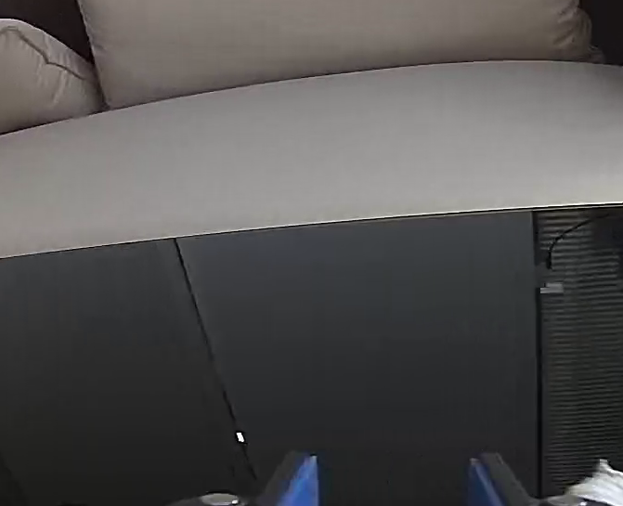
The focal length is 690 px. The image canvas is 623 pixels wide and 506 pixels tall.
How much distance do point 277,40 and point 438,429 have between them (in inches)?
38.03

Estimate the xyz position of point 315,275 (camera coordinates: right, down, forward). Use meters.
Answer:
(0.002, 0.013, 0.423)

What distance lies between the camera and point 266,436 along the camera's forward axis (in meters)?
0.30

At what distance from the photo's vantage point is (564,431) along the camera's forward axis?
10.37 inches

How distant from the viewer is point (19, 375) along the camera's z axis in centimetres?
38.8

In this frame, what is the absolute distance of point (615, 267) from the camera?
1.199 ft

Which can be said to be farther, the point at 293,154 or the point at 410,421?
the point at 293,154

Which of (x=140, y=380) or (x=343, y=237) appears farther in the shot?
(x=343, y=237)

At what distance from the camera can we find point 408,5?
1069 millimetres

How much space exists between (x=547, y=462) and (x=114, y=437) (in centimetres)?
20.1

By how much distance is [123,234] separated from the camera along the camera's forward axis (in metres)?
0.67

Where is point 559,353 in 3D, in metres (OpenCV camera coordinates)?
(0.117, 0.047, 0.309)

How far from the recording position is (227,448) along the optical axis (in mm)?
295

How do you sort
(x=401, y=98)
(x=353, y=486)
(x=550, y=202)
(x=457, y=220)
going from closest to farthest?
(x=353, y=486), (x=457, y=220), (x=550, y=202), (x=401, y=98)

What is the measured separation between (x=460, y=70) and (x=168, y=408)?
81.5 centimetres

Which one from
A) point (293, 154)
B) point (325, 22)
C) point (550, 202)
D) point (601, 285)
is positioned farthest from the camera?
point (325, 22)

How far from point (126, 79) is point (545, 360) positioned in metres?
1.12

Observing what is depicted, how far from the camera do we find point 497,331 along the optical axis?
1.100 feet

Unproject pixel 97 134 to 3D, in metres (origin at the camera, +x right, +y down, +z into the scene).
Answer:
(-0.341, -0.190, 1.048)

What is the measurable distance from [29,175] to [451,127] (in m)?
0.58

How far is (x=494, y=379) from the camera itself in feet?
1.00

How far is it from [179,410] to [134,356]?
0.221ft

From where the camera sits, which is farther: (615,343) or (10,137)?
(10,137)
